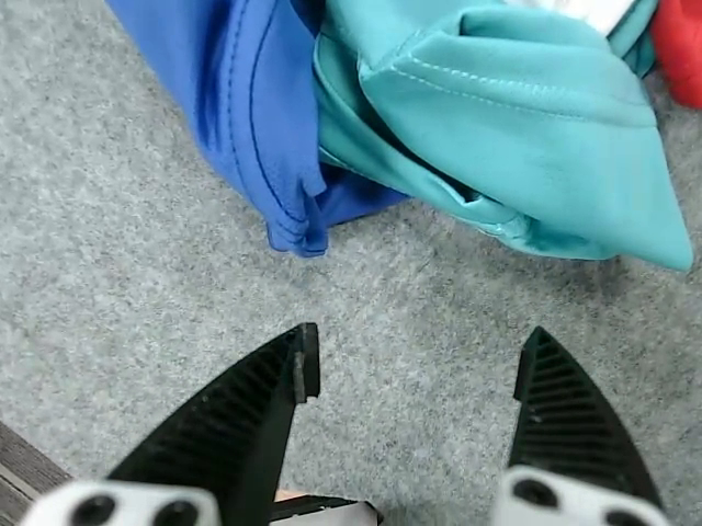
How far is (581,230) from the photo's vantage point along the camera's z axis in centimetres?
15.5

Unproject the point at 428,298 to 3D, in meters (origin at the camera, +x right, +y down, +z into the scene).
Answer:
(0.038, 0.017, 0.207)

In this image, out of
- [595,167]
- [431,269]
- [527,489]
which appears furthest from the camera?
[431,269]

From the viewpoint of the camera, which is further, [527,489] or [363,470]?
[363,470]

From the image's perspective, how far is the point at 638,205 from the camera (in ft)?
0.498

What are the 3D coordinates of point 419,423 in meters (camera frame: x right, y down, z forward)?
(0.036, 0.073, 0.220)

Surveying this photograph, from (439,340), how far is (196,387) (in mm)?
110

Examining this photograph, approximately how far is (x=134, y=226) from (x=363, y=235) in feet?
0.316

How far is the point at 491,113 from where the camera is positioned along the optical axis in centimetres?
13.5

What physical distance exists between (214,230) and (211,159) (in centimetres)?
8.5

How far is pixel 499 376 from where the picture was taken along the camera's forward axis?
0.213 metres

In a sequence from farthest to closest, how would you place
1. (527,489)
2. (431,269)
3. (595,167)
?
1. (431,269)
2. (595,167)
3. (527,489)

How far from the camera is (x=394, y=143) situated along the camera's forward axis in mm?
163

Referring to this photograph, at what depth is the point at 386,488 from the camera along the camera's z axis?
227 mm

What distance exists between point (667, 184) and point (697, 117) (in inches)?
1.83

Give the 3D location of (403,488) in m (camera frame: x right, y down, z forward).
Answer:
(0.030, 0.105, 0.226)

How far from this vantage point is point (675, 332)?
0.674 ft

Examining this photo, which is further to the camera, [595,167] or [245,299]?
[245,299]

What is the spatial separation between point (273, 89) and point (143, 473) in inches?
3.43

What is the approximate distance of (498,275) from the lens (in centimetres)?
20.3

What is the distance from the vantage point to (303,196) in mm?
129
